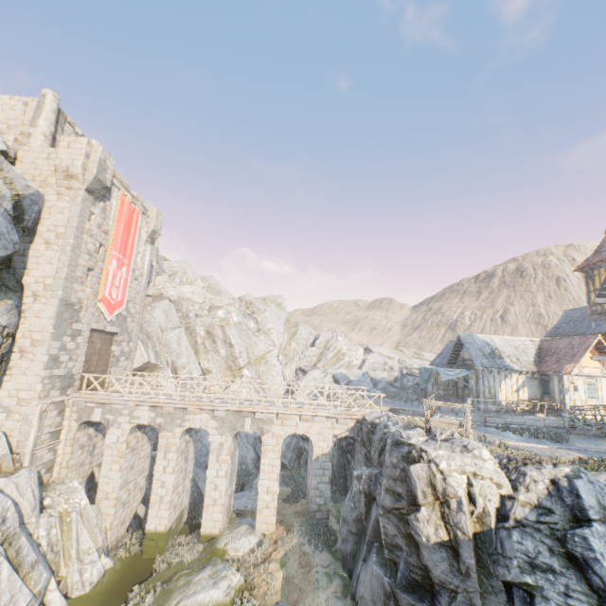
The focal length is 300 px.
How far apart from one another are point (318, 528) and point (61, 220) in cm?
2252

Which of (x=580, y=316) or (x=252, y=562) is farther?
(x=580, y=316)

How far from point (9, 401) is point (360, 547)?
60.7ft

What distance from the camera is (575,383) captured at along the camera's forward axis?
23453 millimetres

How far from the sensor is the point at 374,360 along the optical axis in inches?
1641

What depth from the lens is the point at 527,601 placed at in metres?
7.45

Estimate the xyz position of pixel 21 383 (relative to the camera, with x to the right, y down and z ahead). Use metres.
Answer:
(-14.51, 4.12, 15.61)

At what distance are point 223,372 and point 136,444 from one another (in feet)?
48.5

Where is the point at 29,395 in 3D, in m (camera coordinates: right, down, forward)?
(-13.99, 4.73, 15.52)

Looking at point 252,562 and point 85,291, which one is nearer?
point 252,562

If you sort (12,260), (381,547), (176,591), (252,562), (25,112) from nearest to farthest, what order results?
1. (381,547)
2. (176,591)
3. (252,562)
4. (12,260)
5. (25,112)

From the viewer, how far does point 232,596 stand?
496 inches

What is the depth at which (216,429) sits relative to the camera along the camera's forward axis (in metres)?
17.9

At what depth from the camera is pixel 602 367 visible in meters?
23.6

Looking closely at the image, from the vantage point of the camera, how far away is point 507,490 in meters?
8.94

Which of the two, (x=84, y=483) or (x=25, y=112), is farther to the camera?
(x=25, y=112)

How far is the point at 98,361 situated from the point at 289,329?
26459 millimetres

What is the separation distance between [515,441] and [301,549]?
37.3ft

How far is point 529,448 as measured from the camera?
12758 mm

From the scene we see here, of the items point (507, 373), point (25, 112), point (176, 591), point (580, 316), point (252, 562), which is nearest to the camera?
point (176, 591)

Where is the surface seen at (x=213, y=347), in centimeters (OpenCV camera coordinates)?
(-1017, 500, 3444)

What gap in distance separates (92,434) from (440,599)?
20.2 metres

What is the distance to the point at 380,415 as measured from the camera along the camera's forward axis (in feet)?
57.9
